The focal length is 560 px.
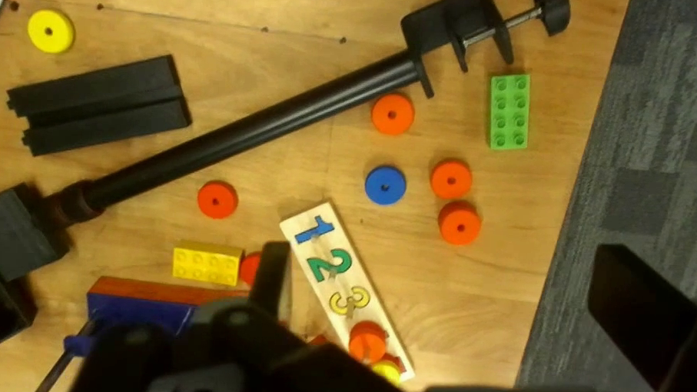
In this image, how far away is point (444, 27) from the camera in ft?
1.467

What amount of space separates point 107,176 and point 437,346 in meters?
0.368

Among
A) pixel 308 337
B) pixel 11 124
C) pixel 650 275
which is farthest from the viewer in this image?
pixel 308 337

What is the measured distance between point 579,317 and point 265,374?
5.449ft

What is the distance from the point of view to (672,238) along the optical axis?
148.7 cm

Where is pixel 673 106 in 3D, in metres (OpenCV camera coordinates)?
(0.778, -0.215, 1.363)

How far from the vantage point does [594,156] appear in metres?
1.417

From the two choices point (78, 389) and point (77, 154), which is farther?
point (77, 154)

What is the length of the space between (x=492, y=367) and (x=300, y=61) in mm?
373

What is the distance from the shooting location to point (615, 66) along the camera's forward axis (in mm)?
1335

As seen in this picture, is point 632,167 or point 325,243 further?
point 632,167

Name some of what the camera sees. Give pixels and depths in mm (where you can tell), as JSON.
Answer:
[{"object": "blue ring", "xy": [384, 185]}, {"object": "green brick", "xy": [508, 111], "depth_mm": 481}, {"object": "light-brown table", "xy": [458, 323], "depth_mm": 583}, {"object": "wooden board", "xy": [339, 284], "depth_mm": 561}, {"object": "black clamp pole", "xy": [258, 127], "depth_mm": 475}, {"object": "yellow ring", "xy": [386, 370]}]

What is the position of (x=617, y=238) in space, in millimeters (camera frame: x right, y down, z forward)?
(705, 112, 1495)

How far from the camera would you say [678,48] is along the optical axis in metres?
1.314

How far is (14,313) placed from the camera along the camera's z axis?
22.46 inches

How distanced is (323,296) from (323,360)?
0.480 meters

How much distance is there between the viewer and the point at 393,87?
0.456 meters

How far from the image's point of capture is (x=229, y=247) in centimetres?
56.0
